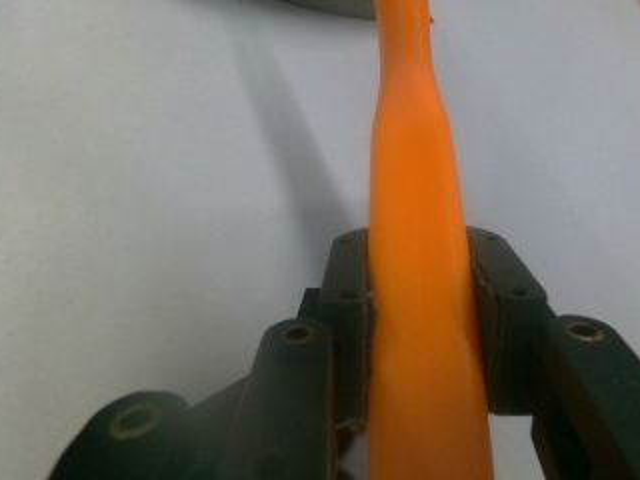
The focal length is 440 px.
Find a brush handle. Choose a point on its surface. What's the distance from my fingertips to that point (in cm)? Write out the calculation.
Where the fingertips would meet: at (411, 264), depth: about 11.2 cm
Brush handle: at (415, 151), depth: about 9.4 cm
Forward = object depth - fingertip depth = 9.4 - 11.2 = -1.8 cm
Right of the fingertips: about -0.1 cm
Down from the fingertips: about -2.5 cm
Distance = sqrt(forward^2 + right^2 + down^2) = sqrt((-1.8)^2 + (-0.1)^2 + (-2.5)^2) = 3.1 cm
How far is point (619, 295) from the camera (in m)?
0.177
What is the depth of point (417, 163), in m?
0.092
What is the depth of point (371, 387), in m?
0.079
